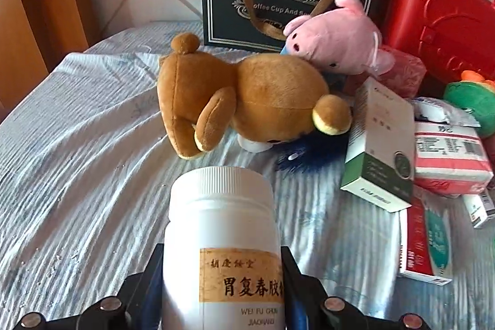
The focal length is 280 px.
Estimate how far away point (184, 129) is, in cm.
25.7
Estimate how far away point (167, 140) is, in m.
0.320
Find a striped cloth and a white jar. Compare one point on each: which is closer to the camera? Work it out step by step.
Striped cloth: pixel (60, 205), depth ≈ 27.2 cm
White jar: pixel (224, 294), depth ≈ 8.3 cm
Depths: 8.3 < 27.2
Closer: white jar
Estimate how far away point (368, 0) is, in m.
0.302
